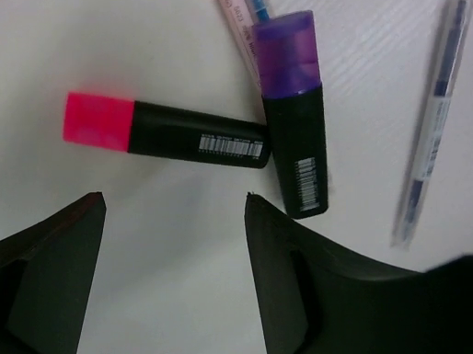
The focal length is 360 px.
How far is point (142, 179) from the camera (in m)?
0.202
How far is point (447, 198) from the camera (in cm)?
21.5
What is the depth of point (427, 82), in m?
0.184
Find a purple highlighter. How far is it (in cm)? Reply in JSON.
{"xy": [285, 38], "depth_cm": 15.0}
